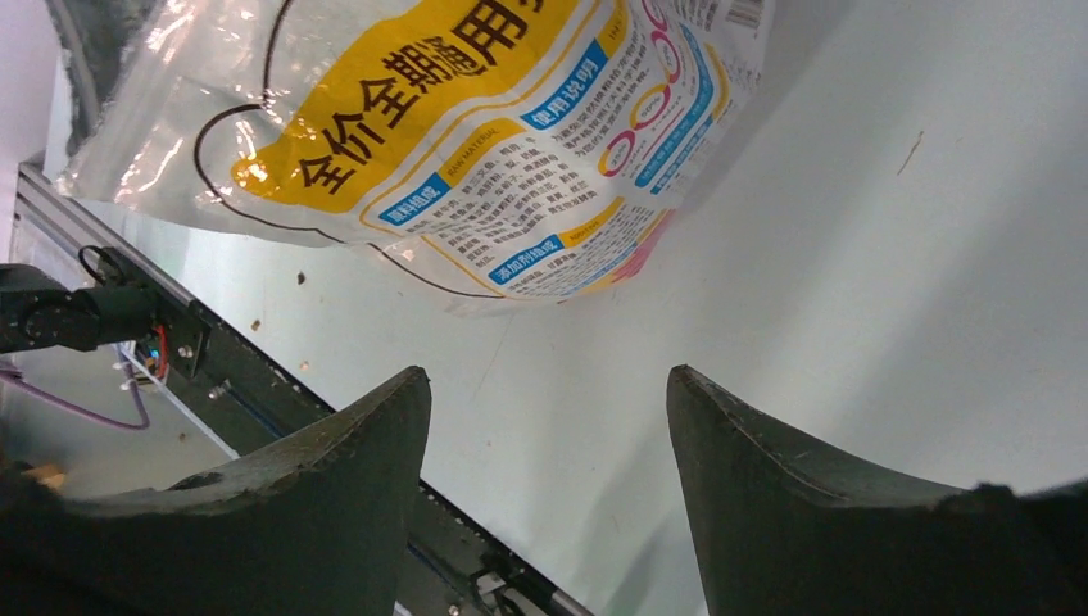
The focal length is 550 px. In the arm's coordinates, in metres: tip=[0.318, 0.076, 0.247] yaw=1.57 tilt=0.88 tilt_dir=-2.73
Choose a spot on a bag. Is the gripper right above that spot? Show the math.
Bag: at (474, 137)
Going straight down, the gripper lands at: (708, 301)
Offset right in the picture ≈ -0.040 m
Offset up in the picture ≈ 0.072 m
Picture right, in the arm's axes = (cos(yaw), sin(yaw)) = (cos(1.57), sin(1.57)) = (0.001, 1.000)
Picture up, in the arm's axes = (-sin(yaw), cos(yaw)) = (-1.000, 0.001)
Move = offset right * picture right + offset up * picture up = -0.040 * (0.001, 1.000) + 0.072 * (-1.000, 0.001) = (-0.072, -0.040) m
Goal = tip + move = (0.318, 0.076) + (-0.072, -0.040) = (0.246, 0.036) m
Length of the move = sqrt((-0.072)^2 + (-0.040)^2) = 0.082 m
Lined up (within 0.02 m)? 0.082 >= 0.02, so no
